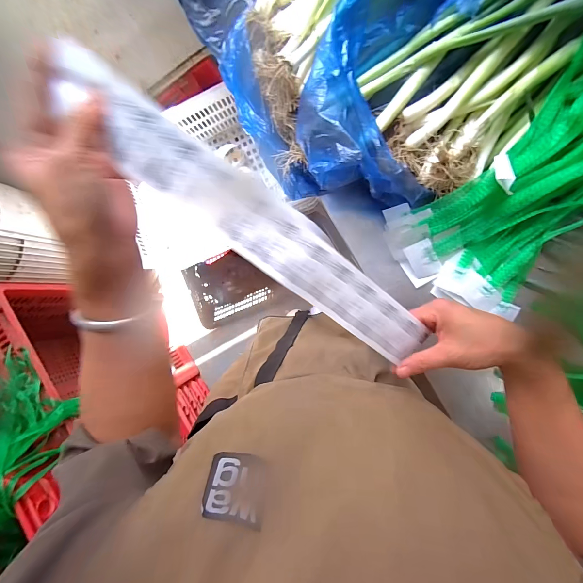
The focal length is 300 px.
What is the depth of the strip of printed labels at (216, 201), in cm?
25.4
